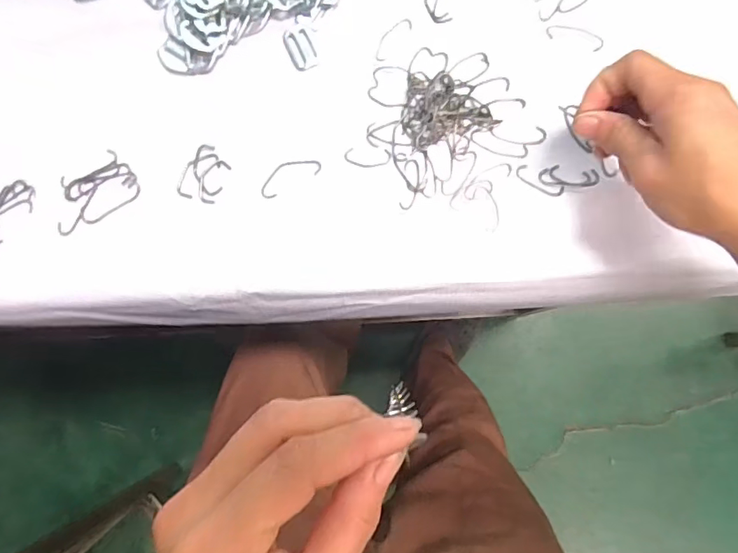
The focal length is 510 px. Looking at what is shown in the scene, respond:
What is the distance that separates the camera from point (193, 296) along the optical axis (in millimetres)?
348

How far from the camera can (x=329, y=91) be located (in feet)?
1.190

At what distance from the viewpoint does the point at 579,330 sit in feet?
3.413

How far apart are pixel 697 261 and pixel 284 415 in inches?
11.53

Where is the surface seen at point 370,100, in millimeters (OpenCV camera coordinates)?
(1, -125, 360)

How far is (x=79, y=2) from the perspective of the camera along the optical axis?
38.2cm

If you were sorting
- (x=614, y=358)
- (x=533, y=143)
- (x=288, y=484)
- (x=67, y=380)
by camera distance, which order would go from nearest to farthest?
(x=288, y=484) < (x=533, y=143) < (x=614, y=358) < (x=67, y=380)

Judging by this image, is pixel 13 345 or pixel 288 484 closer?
pixel 288 484

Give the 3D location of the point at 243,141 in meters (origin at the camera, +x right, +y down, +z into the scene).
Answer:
(-0.088, -0.096, 0.359)

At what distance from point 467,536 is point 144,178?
42.0 cm

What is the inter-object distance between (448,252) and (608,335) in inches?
32.89

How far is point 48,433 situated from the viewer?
1.137m

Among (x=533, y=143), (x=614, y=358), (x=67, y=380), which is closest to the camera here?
(x=533, y=143)

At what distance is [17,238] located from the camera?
1.178 ft

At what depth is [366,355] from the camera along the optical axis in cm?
106.0

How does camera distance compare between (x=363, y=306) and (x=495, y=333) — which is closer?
(x=363, y=306)

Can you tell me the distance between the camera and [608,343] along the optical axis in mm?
1047

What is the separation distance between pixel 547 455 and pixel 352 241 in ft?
2.940

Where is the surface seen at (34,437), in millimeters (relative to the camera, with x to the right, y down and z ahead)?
(-736, 355, 1119)

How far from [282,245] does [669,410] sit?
41.78 inches

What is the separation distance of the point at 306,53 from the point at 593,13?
205 mm

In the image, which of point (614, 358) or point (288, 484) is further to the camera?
point (614, 358)

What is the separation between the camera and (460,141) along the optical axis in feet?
1.153
